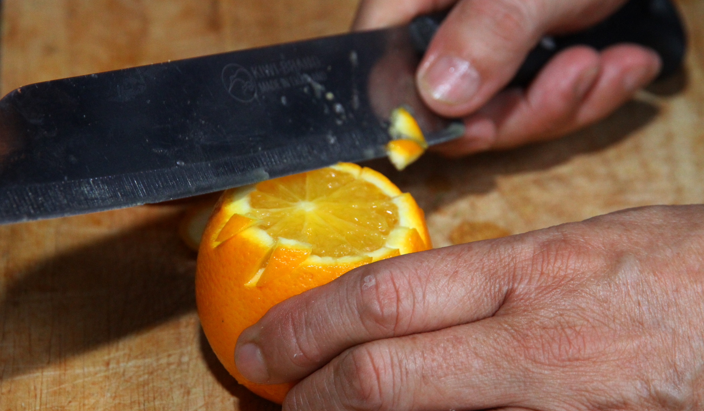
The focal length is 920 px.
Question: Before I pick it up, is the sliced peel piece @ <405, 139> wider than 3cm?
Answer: No

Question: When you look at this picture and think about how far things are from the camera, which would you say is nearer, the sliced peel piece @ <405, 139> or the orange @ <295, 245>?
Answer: The orange

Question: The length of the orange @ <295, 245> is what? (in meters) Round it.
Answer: 0.07m

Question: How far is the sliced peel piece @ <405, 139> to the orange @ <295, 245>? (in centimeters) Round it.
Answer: 8cm

